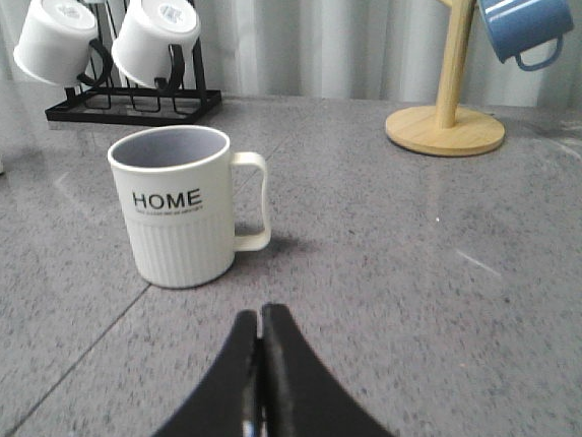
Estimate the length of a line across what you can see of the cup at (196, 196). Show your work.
Physical size ~ 11.4 cm
Opposite edges: (177, 125), (217, 276)
Apparent size = sqrt((217 - 177)**2 + (276 - 125)**2) = 156 px
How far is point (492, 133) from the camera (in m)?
0.547
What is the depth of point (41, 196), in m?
0.508
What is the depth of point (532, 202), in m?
0.436
